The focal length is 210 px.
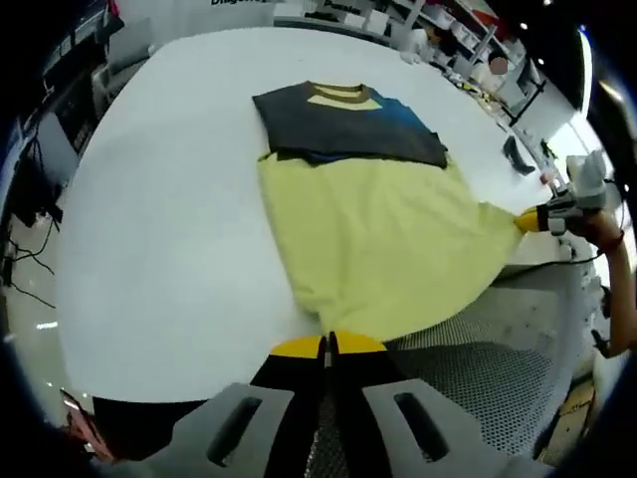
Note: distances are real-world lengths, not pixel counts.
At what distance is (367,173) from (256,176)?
0.452ft

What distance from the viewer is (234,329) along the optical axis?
0.506 feet

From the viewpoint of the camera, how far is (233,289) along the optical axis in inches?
6.59

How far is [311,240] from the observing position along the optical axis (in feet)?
0.664

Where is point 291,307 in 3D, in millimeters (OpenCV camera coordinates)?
(-28, 59, 174)

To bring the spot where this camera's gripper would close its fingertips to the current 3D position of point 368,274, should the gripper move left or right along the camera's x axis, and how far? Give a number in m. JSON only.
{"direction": "right", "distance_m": 0.044}

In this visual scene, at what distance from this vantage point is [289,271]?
0.186 metres

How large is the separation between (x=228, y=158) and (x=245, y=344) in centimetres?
20.0

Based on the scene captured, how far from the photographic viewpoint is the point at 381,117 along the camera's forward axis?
0.328 meters

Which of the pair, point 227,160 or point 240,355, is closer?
point 240,355

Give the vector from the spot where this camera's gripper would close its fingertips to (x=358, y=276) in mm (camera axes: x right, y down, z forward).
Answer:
(35, -16, 65)

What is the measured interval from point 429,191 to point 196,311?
0.321 m

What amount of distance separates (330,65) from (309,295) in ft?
1.826

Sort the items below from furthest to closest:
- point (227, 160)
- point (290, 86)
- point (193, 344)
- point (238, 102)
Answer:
point (290, 86), point (238, 102), point (227, 160), point (193, 344)

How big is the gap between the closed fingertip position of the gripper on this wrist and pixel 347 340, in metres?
0.033

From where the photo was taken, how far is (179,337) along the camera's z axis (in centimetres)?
13.7

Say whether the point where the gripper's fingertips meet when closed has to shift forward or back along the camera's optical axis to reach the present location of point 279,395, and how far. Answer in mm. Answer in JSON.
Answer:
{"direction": "back", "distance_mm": 70}

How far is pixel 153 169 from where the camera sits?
18.9 cm

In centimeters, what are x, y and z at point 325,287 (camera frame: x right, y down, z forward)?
(0.2, 4.3, 18.4)

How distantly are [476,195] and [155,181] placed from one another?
0.512 m

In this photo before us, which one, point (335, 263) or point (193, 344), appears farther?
point (335, 263)

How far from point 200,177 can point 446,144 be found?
1.512 feet

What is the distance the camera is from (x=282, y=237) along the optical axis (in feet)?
0.646

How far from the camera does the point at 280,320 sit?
0.167 meters

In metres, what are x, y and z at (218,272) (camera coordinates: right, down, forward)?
(-0.093, 0.030, 0.170)

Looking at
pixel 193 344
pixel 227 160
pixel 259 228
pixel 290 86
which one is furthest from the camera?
pixel 290 86
